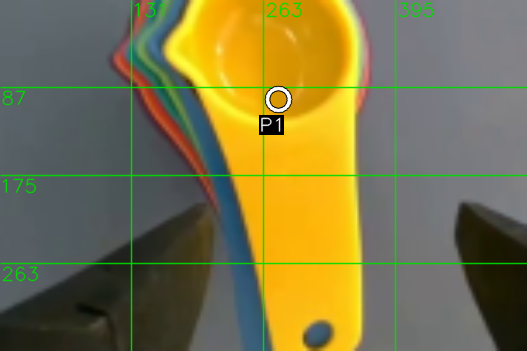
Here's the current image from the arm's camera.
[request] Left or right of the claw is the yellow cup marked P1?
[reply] The answer is left.
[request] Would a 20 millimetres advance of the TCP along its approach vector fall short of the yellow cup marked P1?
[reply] yes
